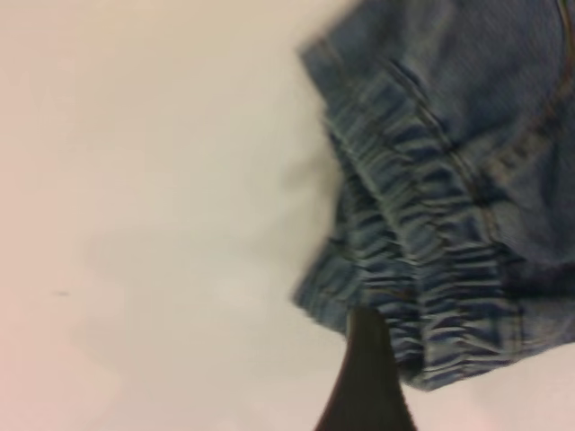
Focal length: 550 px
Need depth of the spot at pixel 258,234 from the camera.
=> 39.8 centimeters
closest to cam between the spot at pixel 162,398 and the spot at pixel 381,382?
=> the spot at pixel 381,382
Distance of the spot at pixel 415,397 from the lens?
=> 38.8 centimeters
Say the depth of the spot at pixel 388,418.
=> 8.3 centimeters
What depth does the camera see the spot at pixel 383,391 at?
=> 9.1 centimeters
